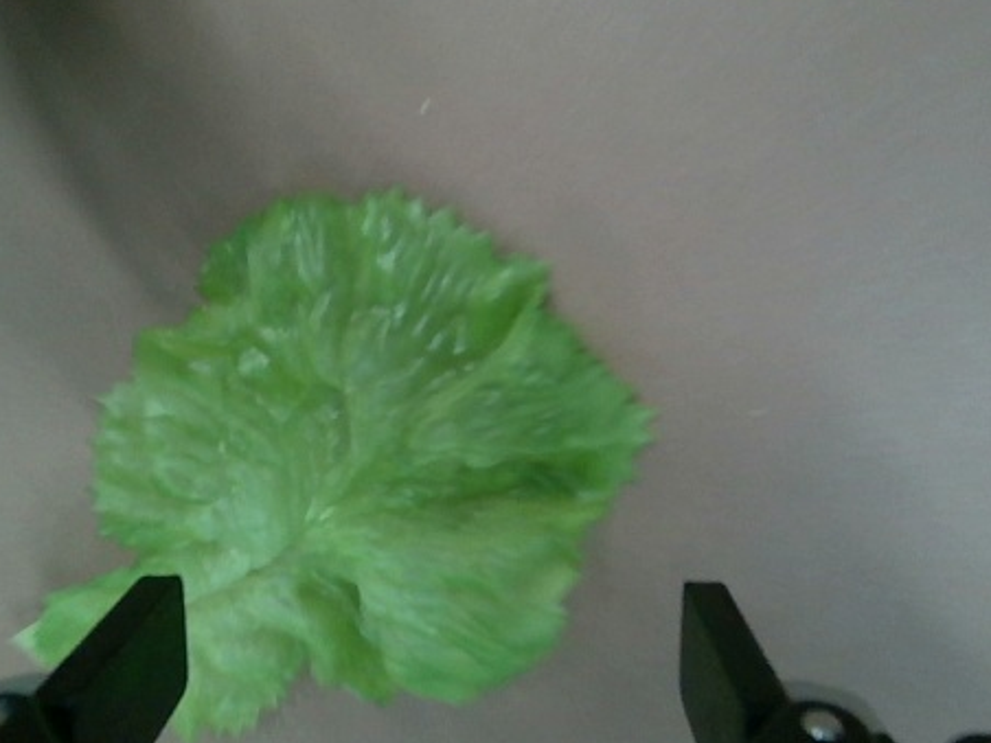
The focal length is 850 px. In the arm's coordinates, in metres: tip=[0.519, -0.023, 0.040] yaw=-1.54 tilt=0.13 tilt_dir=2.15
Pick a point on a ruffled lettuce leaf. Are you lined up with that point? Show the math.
Ruffled lettuce leaf: pixel (371, 452)
Going straight down, the gripper lands at: (462, 529)
Gap right in the picture ≈ -0.020 m
Gap up in the picture ≈ 0.017 m
Picture right, in the arm's axes = (cos(yaw), sin(yaw)) = (cos(-1.54), sin(-1.54)) = (0.031, -1.000)
Picture up, in the arm's axes = (-sin(yaw), cos(yaw)) = (1.000, 0.031)
Move = gap right × picture right + gap up × picture up = -0.020 × (0.031, -1.000) + 0.017 × (1.000, 0.031) = (0.016, 0.021) m
Target = tip + move = (0.519, -0.023) + (0.016, 0.021) = (0.535, -0.002) m
Length of the move = √(0.016² + 0.021²) = 0.026 m
Lined up (within 0.02 m)? 0.026 ≥ 0.02, so no
